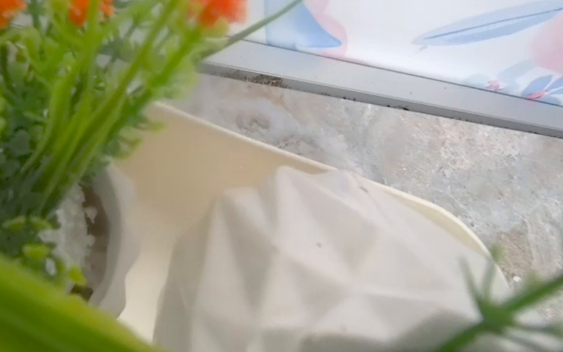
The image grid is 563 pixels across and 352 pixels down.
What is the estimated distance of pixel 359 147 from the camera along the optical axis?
1.035 feet

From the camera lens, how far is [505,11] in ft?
1.058

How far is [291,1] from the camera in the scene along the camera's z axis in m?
0.282

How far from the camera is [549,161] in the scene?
40.1 cm

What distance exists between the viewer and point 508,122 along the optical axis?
15.46 inches

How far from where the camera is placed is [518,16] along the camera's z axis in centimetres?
32.8

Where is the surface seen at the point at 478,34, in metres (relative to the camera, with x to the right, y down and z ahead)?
(0.125, -0.090, 0.340)

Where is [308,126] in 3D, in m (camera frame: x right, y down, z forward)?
(0.014, -0.030, 0.298)

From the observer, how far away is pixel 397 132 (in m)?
0.335

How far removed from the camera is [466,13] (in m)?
0.319

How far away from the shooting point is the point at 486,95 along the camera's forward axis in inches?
15.38
